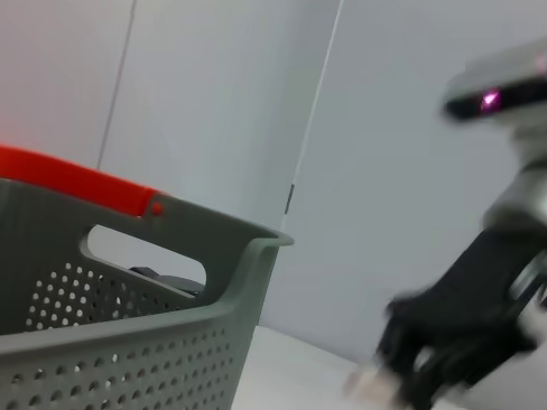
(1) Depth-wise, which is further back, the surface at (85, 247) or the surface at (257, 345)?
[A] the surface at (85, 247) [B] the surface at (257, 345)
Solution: B
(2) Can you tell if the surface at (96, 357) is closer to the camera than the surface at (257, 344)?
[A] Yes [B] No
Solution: A
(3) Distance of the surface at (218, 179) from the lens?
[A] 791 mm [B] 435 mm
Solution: A
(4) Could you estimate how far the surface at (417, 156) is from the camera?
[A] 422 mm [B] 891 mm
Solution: B
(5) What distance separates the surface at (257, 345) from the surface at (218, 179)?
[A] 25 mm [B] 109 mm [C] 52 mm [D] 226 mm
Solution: D
